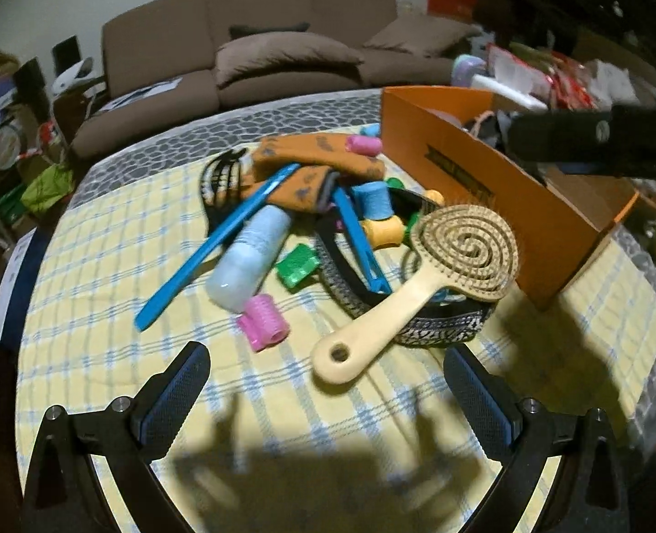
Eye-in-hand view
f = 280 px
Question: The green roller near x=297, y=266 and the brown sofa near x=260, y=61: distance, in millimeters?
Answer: They're about 897 millimeters apart.

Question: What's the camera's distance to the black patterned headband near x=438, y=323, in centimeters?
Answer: Somewhere near 16 centimeters.

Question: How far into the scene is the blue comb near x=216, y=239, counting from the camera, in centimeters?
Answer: About 21 centimeters.

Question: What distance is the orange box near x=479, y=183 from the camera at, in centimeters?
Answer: It's about 22 centimeters away.

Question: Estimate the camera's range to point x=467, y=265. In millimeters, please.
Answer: That's 172 millimeters.

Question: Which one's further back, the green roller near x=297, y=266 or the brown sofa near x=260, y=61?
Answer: Probably the brown sofa.

